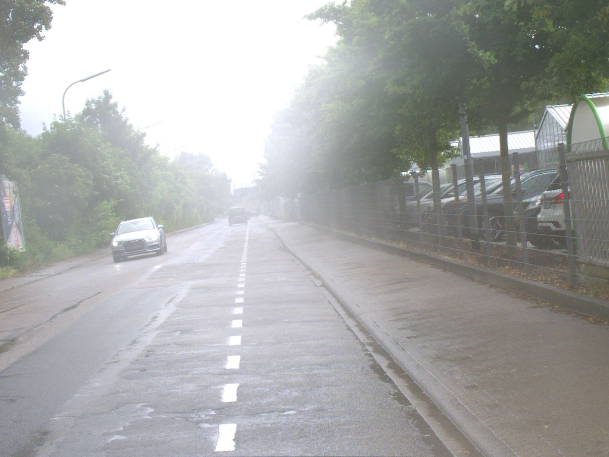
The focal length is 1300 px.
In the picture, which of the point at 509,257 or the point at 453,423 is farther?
the point at 509,257

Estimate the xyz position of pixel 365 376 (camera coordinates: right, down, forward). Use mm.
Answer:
(543, 1297, 11530)

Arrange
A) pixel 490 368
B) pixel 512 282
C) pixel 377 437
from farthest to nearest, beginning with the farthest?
1. pixel 512 282
2. pixel 490 368
3. pixel 377 437

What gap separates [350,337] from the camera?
14.5 m

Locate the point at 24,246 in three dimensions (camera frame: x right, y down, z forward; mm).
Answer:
(-9926, 627, 46181)

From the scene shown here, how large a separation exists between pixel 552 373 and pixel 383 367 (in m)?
2.06

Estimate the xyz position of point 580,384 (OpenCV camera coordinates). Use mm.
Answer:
(2007, 1129, 9489)

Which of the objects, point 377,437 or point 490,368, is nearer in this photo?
point 377,437

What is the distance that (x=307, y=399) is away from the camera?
10083 mm

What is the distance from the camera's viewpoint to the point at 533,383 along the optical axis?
9.66 meters

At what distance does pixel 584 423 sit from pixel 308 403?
243cm

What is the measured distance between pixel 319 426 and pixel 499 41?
485 inches

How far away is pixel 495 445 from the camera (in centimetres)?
793

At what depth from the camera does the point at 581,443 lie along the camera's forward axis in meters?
7.49

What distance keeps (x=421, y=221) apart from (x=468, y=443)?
67.6 ft

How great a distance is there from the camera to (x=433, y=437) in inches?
333

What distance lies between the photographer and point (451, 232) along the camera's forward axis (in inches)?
964

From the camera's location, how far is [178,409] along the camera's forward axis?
32.0 ft

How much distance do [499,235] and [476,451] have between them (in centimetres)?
1197

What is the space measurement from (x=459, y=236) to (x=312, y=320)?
277 inches

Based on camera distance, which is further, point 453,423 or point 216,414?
point 216,414

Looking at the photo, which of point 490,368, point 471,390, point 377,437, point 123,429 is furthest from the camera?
point 490,368

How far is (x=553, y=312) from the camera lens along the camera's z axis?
559 inches
